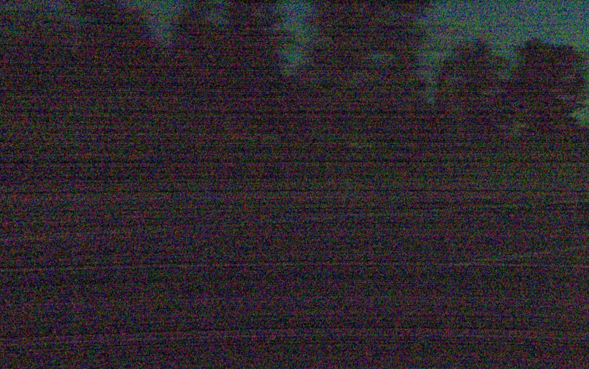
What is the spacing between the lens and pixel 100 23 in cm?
5487

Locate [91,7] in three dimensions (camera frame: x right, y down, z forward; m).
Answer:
(-19.13, -16.31, 51.79)

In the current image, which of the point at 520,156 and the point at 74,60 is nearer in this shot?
the point at 520,156

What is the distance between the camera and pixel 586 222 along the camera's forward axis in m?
8.64

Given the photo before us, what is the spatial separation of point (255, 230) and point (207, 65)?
43.7 meters

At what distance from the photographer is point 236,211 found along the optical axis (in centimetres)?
983

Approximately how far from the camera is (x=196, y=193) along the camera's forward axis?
9717 millimetres

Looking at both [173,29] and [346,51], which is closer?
[173,29]

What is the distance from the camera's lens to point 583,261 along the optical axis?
5910 millimetres

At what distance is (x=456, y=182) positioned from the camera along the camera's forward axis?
39.1 feet

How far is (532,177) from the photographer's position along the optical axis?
12.9m

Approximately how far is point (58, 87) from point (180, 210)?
3532 cm

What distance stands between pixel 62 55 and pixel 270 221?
3959 cm

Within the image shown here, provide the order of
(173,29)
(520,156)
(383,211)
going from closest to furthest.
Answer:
1. (383,211)
2. (520,156)
3. (173,29)

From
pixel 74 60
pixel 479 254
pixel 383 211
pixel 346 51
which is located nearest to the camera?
pixel 479 254

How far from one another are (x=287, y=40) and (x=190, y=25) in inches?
983

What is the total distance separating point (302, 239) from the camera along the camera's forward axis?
7.43 metres

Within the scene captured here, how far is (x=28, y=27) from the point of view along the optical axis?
4300cm

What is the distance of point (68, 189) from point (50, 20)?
45.8 meters

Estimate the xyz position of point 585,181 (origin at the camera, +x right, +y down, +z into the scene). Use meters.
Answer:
(8.15, -0.03, 13.60)

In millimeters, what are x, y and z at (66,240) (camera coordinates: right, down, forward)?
(-2956, 680, 7450)

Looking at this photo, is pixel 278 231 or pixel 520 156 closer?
pixel 278 231

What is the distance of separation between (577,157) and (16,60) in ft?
137
